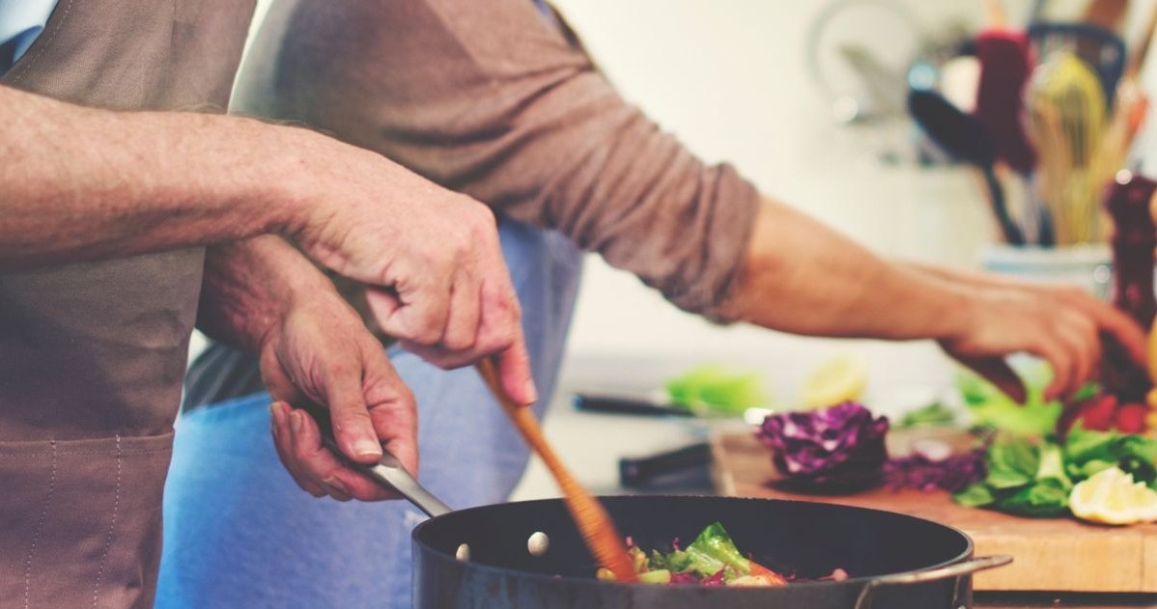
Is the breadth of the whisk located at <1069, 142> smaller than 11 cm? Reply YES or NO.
YES

